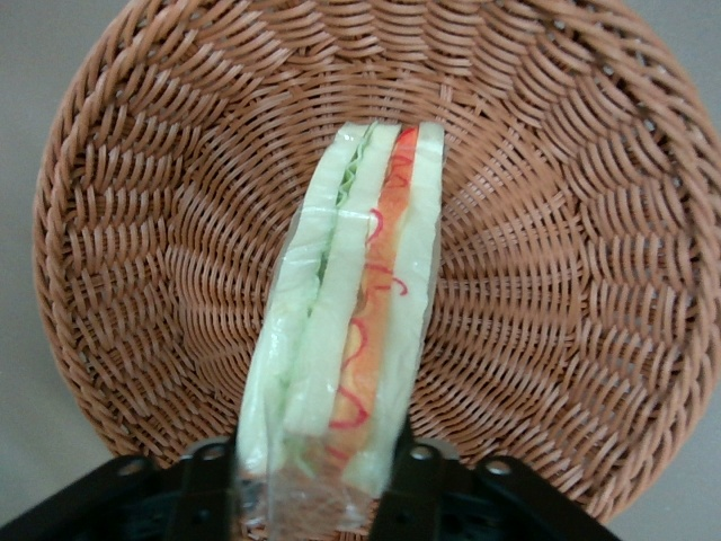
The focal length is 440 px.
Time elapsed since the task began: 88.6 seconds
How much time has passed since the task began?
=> 88.6 seconds
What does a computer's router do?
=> It passes data between devices on a local network and other networks such as the internet.
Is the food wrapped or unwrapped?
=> Wrapped in clear plastic
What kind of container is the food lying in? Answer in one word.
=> Basket
Depth-wise, which is further back, pixel (x=582, y=194) or the sandwich seen at (x=350, y=306)?
=> pixel (x=582, y=194)
Now determine: pixel (x=237, y=437) or pixel (x=696, y=50), which is farther from the camera?
=> pixel (x=696, y=50)
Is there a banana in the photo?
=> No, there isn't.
